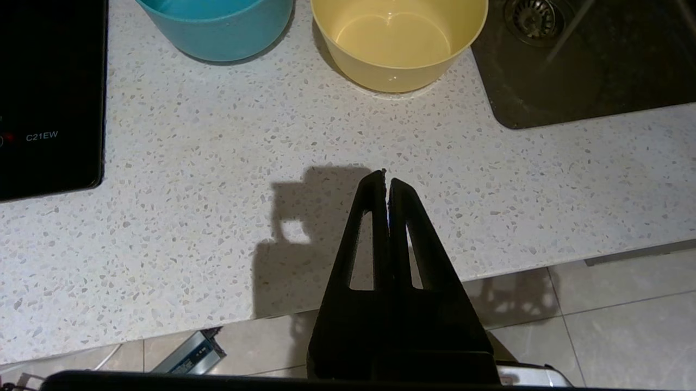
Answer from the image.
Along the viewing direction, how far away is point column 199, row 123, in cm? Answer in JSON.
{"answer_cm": 27.2}
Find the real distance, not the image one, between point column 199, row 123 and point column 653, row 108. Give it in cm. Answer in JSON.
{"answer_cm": 36.0}
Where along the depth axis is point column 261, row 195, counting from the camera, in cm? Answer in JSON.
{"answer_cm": 25.6}
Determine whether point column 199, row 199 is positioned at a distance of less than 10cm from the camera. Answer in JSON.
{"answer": false}
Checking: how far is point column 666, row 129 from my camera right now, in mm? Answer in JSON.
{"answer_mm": 279}
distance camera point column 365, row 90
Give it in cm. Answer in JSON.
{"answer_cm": 28.5}
